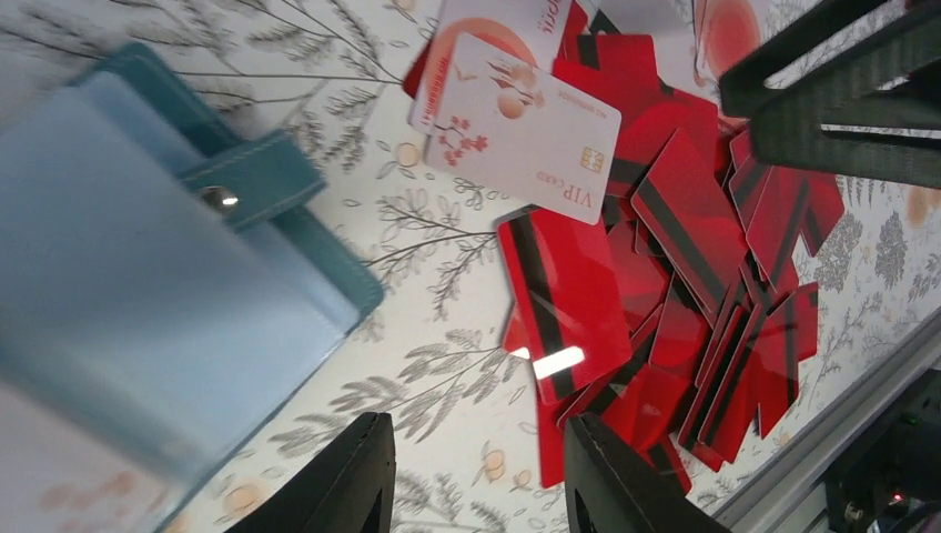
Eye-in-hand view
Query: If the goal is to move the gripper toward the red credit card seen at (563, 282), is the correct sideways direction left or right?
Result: right
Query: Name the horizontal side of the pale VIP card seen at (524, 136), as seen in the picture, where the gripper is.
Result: left
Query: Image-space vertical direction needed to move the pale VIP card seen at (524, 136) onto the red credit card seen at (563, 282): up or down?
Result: down
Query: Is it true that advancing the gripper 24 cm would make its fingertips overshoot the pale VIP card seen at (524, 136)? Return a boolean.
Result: true
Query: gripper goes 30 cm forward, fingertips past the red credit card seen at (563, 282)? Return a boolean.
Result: true
